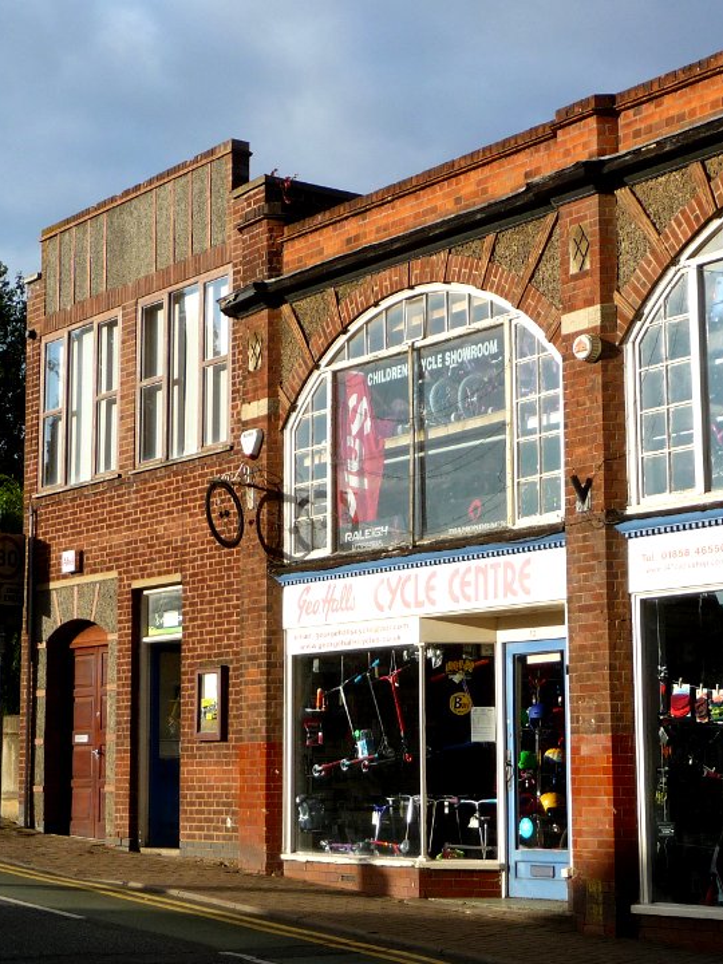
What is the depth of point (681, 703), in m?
12.914
